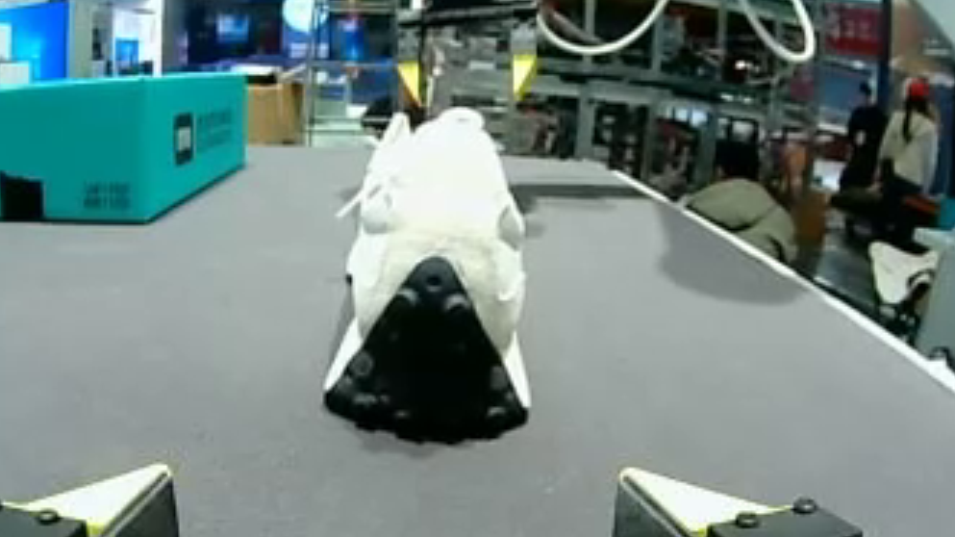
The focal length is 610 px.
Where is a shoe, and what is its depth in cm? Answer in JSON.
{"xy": [428, 365], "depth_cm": 23.9}
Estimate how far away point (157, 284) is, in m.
0.406
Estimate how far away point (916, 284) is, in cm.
164.5
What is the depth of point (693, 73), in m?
2.565
